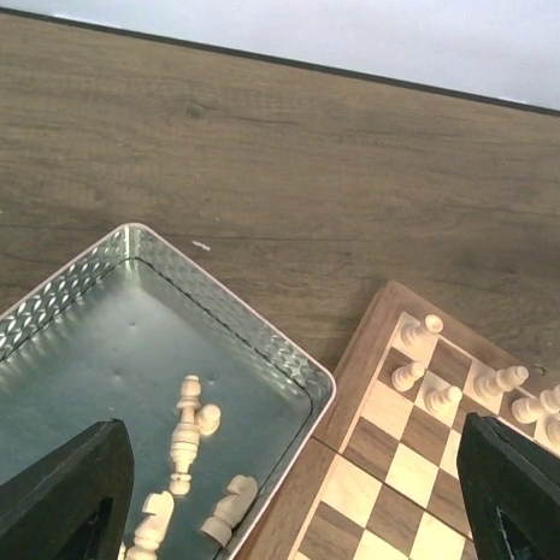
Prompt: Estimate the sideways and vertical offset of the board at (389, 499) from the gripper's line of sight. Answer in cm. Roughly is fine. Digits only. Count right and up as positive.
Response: (+6, -17)

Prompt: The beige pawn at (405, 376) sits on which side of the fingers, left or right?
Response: right

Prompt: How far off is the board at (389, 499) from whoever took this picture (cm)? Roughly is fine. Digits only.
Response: 29

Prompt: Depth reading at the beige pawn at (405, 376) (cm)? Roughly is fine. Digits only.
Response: 32

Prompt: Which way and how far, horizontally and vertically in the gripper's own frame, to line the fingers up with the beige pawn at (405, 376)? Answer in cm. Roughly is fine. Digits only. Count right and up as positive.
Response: (+7, -12)

